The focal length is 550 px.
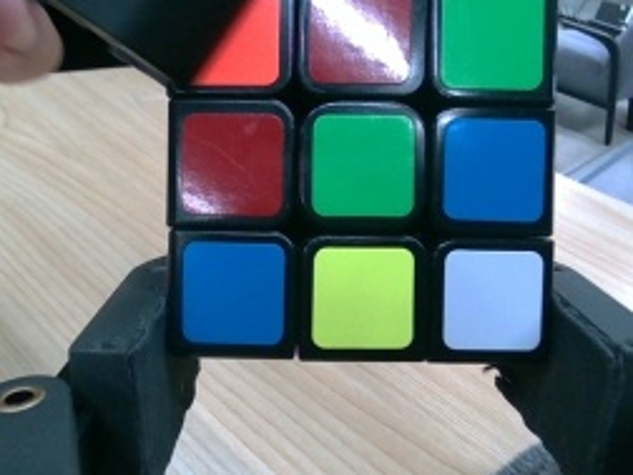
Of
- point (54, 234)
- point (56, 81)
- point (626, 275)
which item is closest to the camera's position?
point (54, 234)

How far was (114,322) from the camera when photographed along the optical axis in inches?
2.88

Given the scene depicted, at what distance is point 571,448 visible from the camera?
77mm

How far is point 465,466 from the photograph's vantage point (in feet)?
0.630

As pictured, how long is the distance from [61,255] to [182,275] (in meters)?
0.198

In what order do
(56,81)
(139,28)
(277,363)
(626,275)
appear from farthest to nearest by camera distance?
(56,81) → (626,275) → (277,363) → (139,28)

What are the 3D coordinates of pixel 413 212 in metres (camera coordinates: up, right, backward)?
(0.004, 0.014, -0.079)

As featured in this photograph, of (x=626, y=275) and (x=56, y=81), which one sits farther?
(x=56, y=81)

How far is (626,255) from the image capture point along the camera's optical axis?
36.4cm

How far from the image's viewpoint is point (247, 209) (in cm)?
7.8

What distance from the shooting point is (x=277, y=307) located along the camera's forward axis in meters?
0.078

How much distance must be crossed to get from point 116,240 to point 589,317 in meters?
0.236

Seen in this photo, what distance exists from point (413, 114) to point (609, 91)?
10.510 ft

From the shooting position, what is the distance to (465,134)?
0.078 metres

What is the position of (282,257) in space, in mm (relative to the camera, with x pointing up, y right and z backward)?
(-3, -5, -78)

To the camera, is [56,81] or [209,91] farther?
[56,81]

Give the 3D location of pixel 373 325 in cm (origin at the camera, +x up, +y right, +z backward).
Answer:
(-1.3, 0.8, -7.9)

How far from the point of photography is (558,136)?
292.8 centimetres

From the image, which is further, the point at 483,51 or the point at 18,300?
the point at 18,300

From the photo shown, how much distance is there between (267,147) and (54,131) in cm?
33.2

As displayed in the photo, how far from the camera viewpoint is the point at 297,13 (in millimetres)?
76
